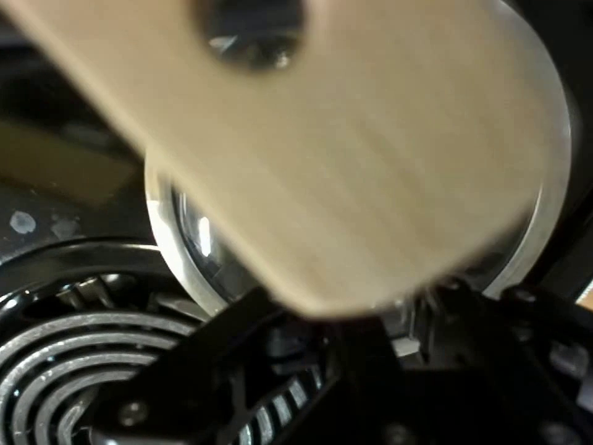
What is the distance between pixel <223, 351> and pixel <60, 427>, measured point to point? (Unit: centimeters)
20.1 centimeters
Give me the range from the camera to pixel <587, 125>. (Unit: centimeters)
19.4 centimeters
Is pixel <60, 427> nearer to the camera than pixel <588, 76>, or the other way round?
pixel <588, 76>
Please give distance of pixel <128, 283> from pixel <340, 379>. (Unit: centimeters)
16.5 centimeters
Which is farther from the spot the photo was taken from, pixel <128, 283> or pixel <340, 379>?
pixel <128, 283>
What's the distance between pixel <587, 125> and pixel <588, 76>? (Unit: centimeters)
2.0 centimeters
